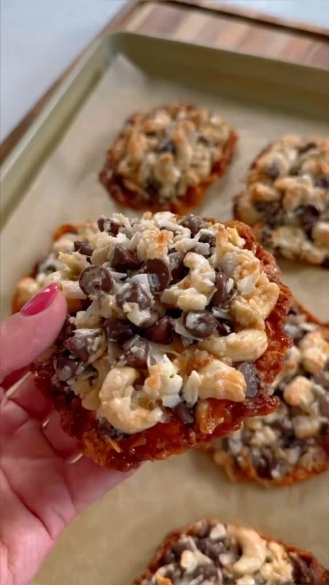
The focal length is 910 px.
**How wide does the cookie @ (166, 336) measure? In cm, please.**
8.1 cm

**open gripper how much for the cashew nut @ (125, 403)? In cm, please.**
1.1 cm

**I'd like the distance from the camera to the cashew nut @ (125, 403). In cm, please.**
25.5 cm

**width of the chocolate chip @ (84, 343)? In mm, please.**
10 mm

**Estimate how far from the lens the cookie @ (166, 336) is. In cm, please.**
26.5 cm

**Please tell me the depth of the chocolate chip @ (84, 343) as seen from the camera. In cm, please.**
26.4 cm

